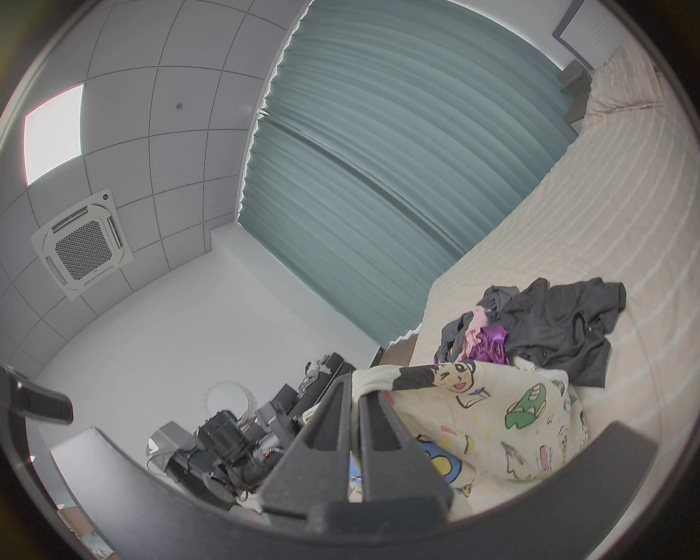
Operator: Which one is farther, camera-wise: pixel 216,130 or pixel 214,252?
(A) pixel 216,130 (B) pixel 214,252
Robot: (B) pixel 214,252
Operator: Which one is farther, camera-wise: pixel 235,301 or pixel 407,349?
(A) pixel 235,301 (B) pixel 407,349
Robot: (A) pixel 235,301
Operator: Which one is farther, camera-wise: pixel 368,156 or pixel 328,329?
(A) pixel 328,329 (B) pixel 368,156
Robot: (A) pixel 328,329
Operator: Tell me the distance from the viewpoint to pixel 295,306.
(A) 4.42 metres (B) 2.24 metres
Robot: (B) 2.24 metres
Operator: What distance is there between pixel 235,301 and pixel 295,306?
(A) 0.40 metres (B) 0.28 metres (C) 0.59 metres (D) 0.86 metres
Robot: (D) 0.86 metres
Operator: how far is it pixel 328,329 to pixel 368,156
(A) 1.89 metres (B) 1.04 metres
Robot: (A) 1.89 metres
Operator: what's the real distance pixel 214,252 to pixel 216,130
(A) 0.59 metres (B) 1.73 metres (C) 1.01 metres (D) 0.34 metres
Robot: (B) 1.73 metres
